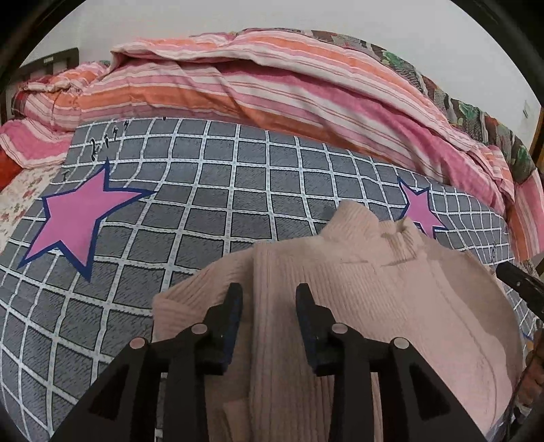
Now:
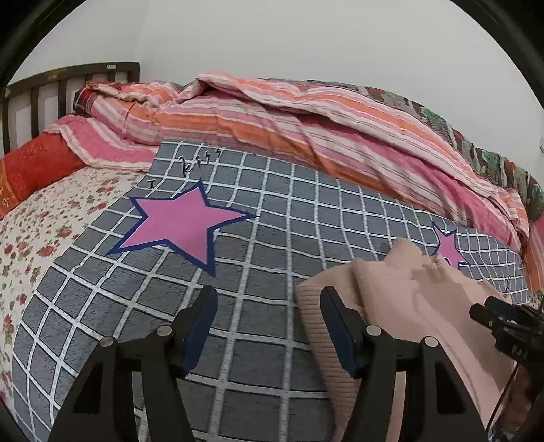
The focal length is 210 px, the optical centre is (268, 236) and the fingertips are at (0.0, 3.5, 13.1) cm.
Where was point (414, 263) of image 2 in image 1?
[368, 235]
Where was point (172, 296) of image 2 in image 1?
[53, 310]
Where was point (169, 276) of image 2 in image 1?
[54, 285]
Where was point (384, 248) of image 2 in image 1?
[327, 213]
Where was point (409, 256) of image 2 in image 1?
[360, 226]
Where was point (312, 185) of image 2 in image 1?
[230, 142]
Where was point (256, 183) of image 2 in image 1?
[162, 151]
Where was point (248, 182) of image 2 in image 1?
[154, 152]
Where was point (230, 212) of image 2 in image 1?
[124, 193]
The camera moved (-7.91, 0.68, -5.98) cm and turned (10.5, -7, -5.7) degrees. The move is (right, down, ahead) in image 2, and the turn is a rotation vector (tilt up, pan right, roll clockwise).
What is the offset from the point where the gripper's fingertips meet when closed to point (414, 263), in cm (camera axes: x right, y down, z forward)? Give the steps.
Match in image 1: (368, 235)
Lens distortion: too large to triangulate
Depth: about 22.7 cm
Right of the camera: about 19.4 cm
Down from the camera: about 3.5 cm
From the fingertips = (right, down, depth) - fingertips = (19.4, 3.5, 22.7) - (0.0, 3.5, 13.1) = (19.4, 0.0, 9.6) cm
Between the fingers? no
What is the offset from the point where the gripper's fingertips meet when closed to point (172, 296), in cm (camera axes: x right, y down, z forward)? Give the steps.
Match in image 1: (53, 310)
Lens distortion: too large to triangulate
Depth: about 15.5 cm
Right of the camera: about -7.9 cm
Down from the camera: about 4.9 cm
From the fingertips = (right, down, depth) - fingertips = (-7.9, 4.9, 15.5) - (0.0, 3.5, 13.1) = (-7.9, 1.4, 2.4) cm
Between the fingers? no
